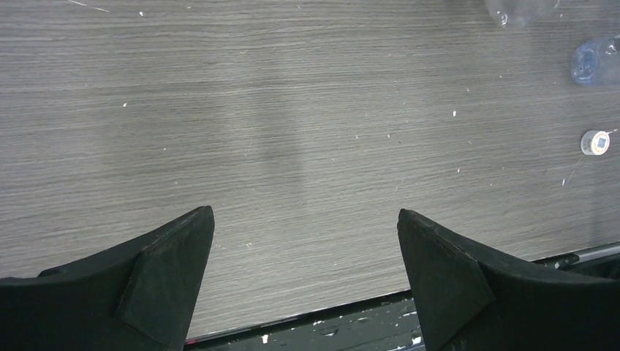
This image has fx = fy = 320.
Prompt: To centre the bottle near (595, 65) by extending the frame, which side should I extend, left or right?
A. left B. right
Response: B

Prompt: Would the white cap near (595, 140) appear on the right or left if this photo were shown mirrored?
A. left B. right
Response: A

